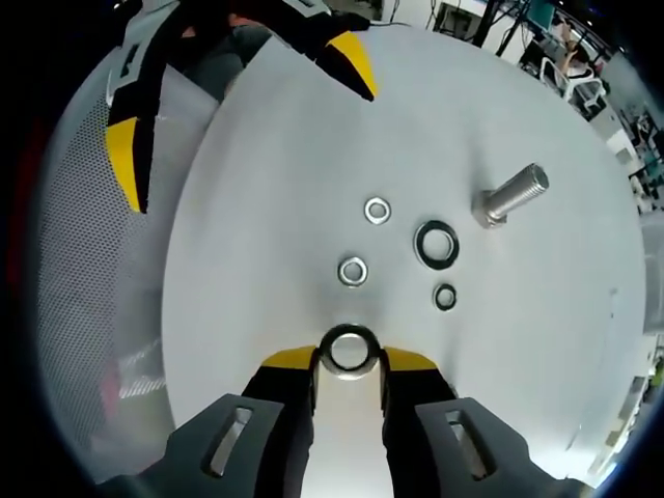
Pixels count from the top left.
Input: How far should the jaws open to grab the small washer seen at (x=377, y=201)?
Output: 18 mm.
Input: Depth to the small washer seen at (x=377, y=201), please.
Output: 149 mm.
